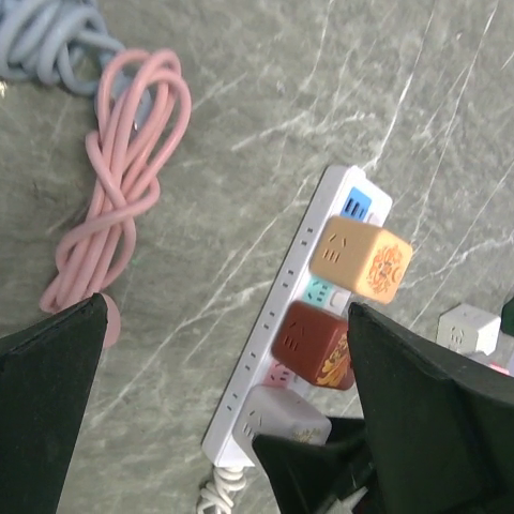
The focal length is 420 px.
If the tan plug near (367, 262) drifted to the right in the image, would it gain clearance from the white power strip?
yes

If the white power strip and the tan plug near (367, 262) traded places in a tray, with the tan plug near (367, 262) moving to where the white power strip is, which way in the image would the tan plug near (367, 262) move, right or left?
left

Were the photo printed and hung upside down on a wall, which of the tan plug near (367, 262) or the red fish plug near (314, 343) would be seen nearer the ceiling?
the red fish plug

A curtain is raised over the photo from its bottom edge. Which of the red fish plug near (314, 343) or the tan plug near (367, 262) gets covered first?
the red fish plug

